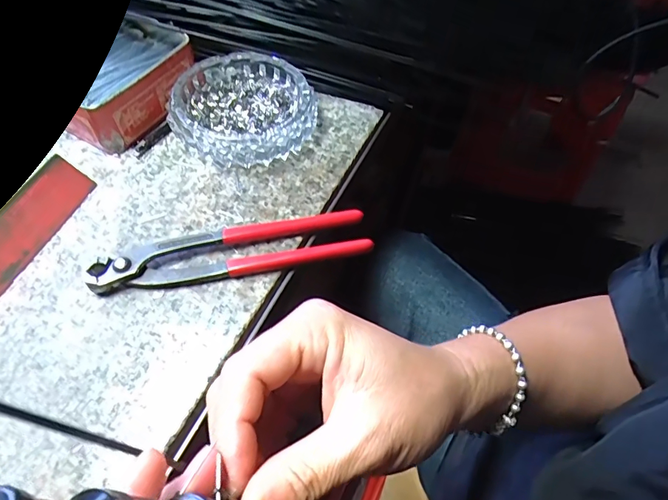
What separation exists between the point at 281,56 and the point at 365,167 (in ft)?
3.04

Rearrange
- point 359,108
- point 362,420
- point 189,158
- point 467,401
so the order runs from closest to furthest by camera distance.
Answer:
point 362,420 < point 467,401 < point 189,158 < point 359,108

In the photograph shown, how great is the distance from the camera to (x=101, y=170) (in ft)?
1.19

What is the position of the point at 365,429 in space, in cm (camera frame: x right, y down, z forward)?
(1.2, 6.5, 15.8)

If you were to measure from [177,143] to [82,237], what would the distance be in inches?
4.42

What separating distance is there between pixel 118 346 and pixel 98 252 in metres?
0.08

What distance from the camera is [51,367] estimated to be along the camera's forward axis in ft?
0.90

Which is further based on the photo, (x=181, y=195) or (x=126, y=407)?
(x=181, y=195)

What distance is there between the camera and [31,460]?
0.808ft

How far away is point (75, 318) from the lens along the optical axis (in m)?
0.29

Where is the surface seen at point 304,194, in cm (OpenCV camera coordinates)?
(-2.4, -4.6, 36.1)

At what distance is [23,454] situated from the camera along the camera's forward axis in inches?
9.75

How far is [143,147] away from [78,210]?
79mm

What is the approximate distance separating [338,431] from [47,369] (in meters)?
0.21

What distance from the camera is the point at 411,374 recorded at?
0.568ft

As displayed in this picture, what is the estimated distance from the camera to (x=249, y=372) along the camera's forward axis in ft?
0.52

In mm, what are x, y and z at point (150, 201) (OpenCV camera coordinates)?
(-147, -39, 349)

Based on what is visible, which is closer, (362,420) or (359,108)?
(362,420)

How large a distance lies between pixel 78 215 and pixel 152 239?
63 mm

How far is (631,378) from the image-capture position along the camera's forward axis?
0.837 ft

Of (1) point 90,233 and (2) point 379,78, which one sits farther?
(2) point 379,78

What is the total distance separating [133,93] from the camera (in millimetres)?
355

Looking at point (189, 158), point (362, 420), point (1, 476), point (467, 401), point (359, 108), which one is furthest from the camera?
point (359, 108)
